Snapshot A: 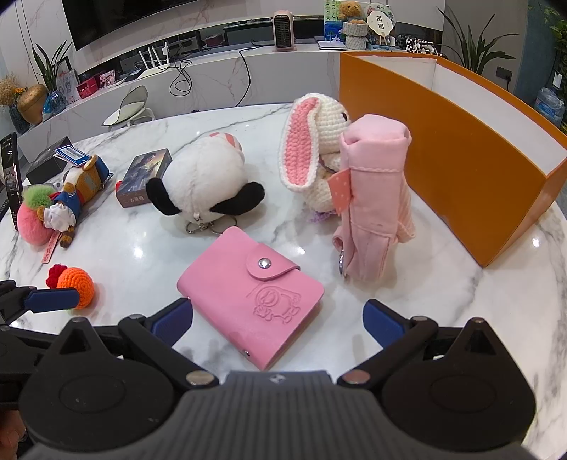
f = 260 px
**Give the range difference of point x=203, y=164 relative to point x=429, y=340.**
15.3 cm

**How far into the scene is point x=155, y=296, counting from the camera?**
22.3 cm

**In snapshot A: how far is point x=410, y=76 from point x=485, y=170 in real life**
28.0 cm

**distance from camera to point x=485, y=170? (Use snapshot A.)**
16.9 cm

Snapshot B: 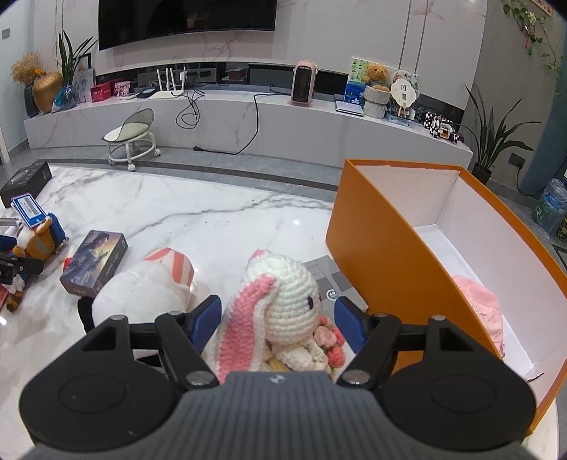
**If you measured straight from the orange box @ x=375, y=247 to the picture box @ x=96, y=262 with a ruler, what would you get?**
30.1 cm

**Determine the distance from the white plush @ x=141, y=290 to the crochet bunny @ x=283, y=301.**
11.4 cm

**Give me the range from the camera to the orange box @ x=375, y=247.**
23.4 cm

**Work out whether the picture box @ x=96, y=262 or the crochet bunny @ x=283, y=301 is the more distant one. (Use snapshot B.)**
the picture box

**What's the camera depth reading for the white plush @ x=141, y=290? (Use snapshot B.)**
18.4 cm

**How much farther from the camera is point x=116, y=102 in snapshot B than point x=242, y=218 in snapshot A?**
104.9 cm

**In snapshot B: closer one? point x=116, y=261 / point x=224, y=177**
point x=116, y=261

